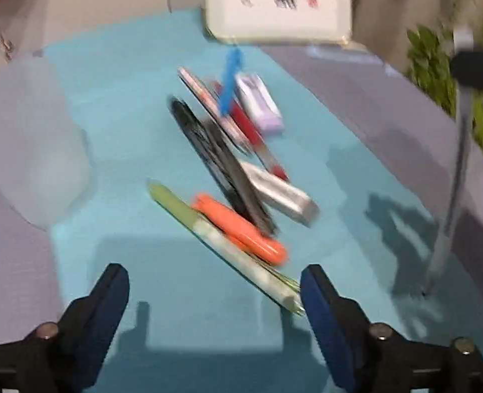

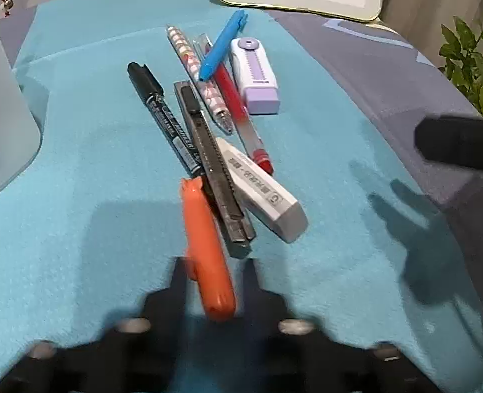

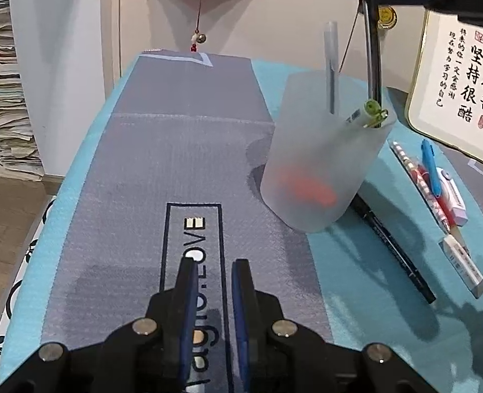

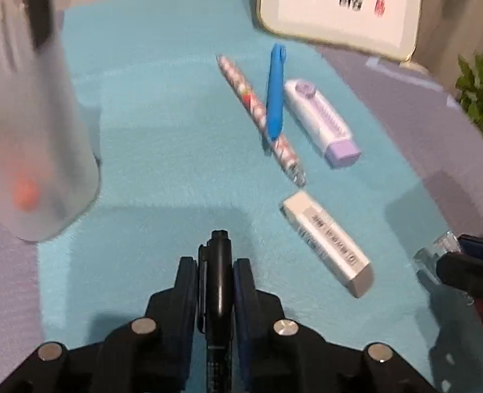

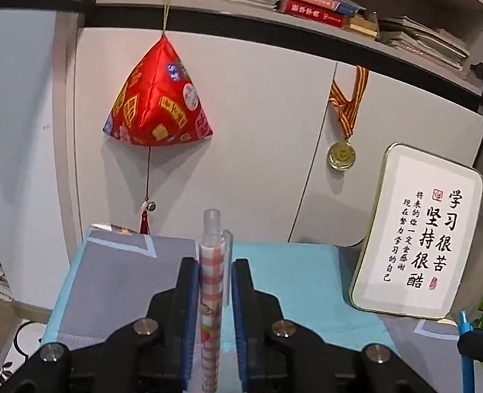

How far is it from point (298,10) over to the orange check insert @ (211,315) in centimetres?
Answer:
About 59.0 cm.
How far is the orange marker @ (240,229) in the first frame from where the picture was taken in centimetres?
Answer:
About 17.7 cm.
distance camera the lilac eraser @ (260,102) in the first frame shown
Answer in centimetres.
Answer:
About 24.7 cm.
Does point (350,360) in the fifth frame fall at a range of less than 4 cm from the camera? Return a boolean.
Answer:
False
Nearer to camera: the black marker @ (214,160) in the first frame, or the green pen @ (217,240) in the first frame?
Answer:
The green pen.
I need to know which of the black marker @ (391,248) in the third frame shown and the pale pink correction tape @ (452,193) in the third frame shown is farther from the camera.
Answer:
The pale pink correction tape.
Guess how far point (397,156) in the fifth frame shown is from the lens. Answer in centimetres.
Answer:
About 38.8 cm.
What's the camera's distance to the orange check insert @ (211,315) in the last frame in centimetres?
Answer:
About 11.7 cm.
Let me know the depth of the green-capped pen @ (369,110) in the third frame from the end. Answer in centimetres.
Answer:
About 14.1 cm.
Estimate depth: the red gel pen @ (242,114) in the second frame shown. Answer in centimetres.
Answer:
About 17.2 cm.
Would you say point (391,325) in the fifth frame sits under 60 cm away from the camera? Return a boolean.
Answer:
True
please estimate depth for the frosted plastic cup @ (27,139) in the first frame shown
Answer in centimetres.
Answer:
About 13.3 cm.
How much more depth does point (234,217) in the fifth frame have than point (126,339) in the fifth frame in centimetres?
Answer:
About 63.8 cm.
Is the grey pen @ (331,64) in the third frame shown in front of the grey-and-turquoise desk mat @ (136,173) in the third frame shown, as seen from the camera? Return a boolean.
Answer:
True
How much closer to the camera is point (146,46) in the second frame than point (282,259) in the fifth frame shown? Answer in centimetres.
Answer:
25.7 cm.
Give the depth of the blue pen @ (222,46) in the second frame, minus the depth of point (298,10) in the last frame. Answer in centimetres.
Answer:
-32.5 cm.
